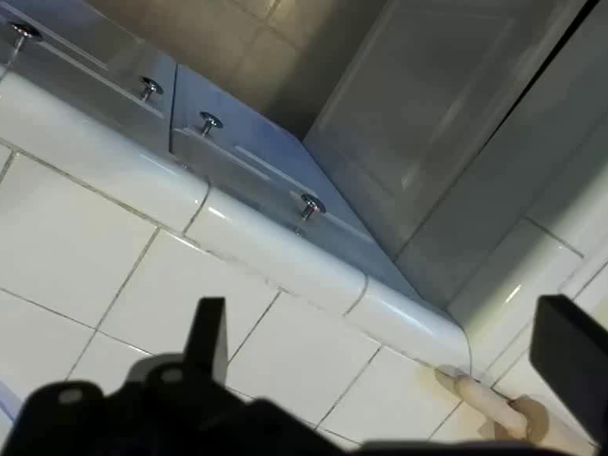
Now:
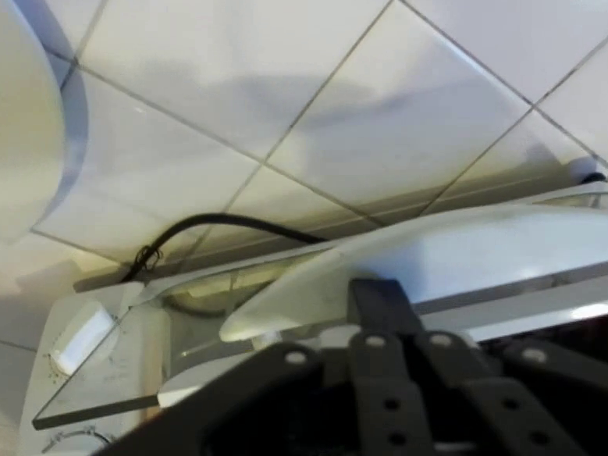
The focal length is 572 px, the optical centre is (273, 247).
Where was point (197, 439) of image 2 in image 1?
on the gripper
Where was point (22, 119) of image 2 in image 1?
out of view
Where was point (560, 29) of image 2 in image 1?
[316, 385]
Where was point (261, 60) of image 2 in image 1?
hidden
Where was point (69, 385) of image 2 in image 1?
out of view
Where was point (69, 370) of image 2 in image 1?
out of view
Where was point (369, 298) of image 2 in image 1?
on the gripper
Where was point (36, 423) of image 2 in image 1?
out of view
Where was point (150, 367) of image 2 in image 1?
out of view
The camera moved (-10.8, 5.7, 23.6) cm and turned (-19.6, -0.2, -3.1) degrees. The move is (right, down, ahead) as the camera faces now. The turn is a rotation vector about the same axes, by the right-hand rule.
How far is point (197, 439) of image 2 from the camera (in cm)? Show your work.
In image 1: it moves with the camera, so can't triangulate
Depth by eye ~ 9.6 cm
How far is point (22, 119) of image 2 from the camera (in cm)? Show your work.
In image 1: out of view, so can't triangulate
Depth by eye ~ 27.1 cm
